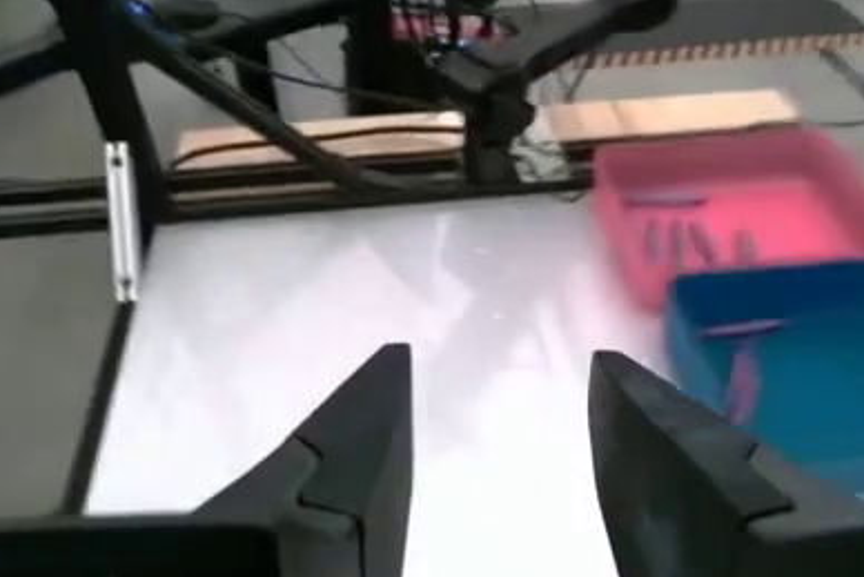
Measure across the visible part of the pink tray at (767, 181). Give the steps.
Physical span ≈ 27.2 cm
Opposite edges: (603, 233), (862, 175)
Span in pixels = √((862 − 603)² + (233 − 175)²) = 265 px
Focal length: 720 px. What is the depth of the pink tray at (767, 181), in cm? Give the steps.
Distance = focal length × physical span ÷ span in pixels = 720 × 27.2 ÷ 265 = 73.9 cm
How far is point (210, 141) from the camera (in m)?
0.857
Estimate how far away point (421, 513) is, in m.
0.537
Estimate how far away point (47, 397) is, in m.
1.598
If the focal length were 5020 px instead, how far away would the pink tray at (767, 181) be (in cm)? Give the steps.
Distance = focal length × physical span ÷ span in pixels = 5020 × 27.2 ÷ 265 = 515.3 cm
